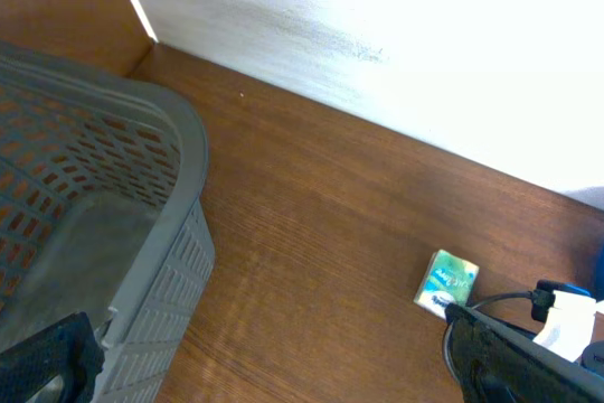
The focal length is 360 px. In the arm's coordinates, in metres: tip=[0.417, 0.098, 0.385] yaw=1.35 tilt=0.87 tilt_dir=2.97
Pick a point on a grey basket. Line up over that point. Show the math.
Grey basket: pixel (62, 146)
Spot straight below the gripper: (293, 353)
Gap right in the image ≈ -0.271 m
Gap up in the image ≈ 0.225 m
Image right, in the arm's axes = (cos(yaw), sin(yaw)) = (cos(1.35), sin(1.35)) = (0.219, 0.976)
Image up, in the arm's axes = (-sin(yaw), cos(yaw)) = (-0.976, 0.219)
Move = gap right * image right + gap up * image up = -0.271 * (0.219, 0.976) + 0.225 * (-0.976, 0.219) = (-0.279, -0.215) m
Target = tip + move = (0.417, 0.098) + (-0.279, -0.215) = (0.138, -0.117) m
Length of the move = sqrt((-0.279)^2 + (-0.215)^2) = 0.352 m
Lined up to begin with (within 0.02 m)? 0.352 >= 0.02, so no
